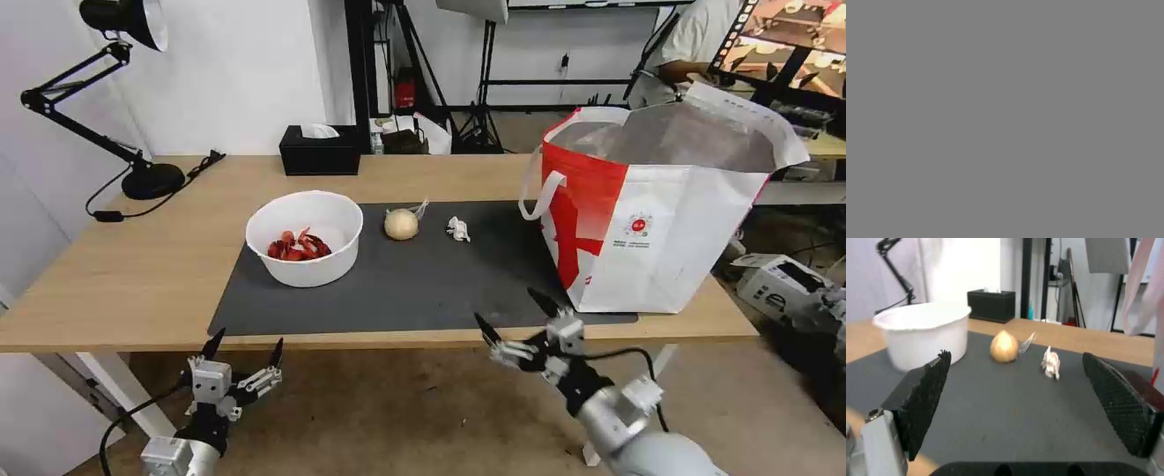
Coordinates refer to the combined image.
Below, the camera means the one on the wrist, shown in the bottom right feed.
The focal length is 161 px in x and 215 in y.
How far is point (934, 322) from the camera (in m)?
0.533
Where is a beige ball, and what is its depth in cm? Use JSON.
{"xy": [1004, 346], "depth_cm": 41.4}
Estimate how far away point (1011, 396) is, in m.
0.322
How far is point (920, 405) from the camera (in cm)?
8.5
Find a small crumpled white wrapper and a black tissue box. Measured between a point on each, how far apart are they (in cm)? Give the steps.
Small crumpled white wrapper: pixel (1051, 363), depth ≈ 36.8 cm
Black tissue box: pixel (991, 305), depth ≈ 76.3 cm
Offset in the image plane ≈ 25.8 cm
Depth offset = 76.3 - 36.8 = 39.5 cm
Distance = √(offset in the image plane² + depth offset²) = √(25.8² + 39.5²) = 47.2 cm
